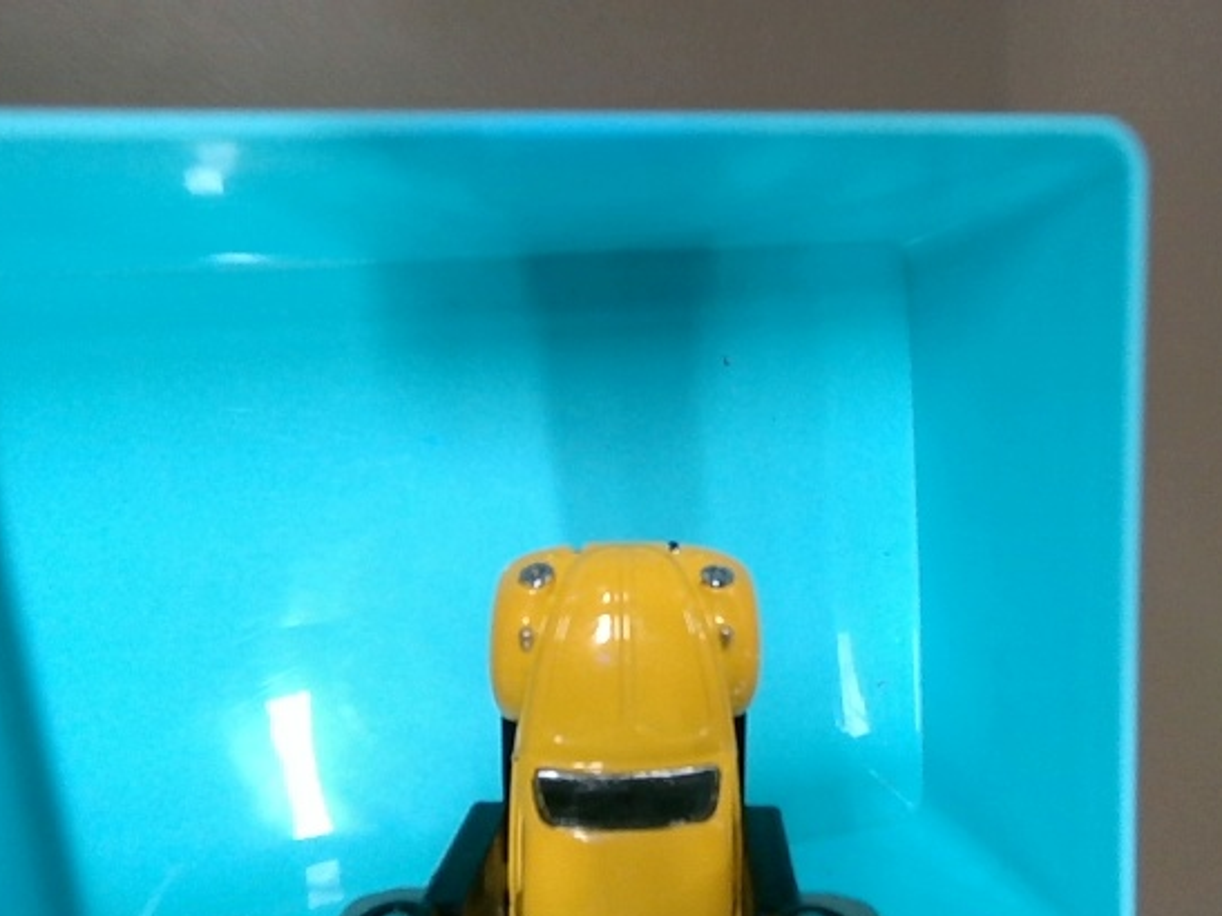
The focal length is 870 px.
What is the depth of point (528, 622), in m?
0.14
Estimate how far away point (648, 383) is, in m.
0.28
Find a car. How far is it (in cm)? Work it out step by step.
Location: (619, 807)
Endpoints: (508, 807), (740, 807)
Size in the image = 740 - 508 = 232 px
True size ~ 3.7 cm
Distance = focal length * true size / size in the image = 870 * 3.7 / 232 = 13.9 cm
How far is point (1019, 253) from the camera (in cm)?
26.6
